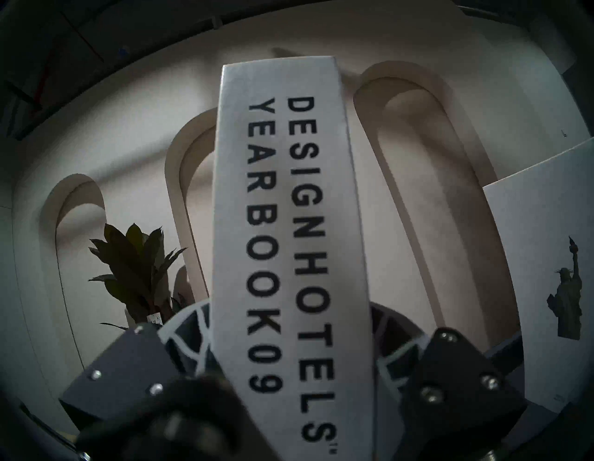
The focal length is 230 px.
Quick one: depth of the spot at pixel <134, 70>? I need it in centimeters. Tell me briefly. The spot at pixel <134, 70> appears at a camera distance of 150.9 cm.
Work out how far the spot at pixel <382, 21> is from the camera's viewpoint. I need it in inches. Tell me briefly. The camera is separated from the spot at pixel <382, 21> by 59.4 in.
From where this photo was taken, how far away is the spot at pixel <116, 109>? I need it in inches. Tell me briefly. Seen from the camera, the spot at pixel <116, 109> lies at a depth of 57.6 in.
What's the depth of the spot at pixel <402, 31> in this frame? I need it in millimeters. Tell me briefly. Measured from the camera, the spot at pixel <402, 31> is 1492 mm away.
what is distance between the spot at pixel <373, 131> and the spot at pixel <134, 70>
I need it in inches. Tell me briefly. distance from the spot at pixel <373, 131> to the spot at pixel <134, 70> is roughly 76.5 in
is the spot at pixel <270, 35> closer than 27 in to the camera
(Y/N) N
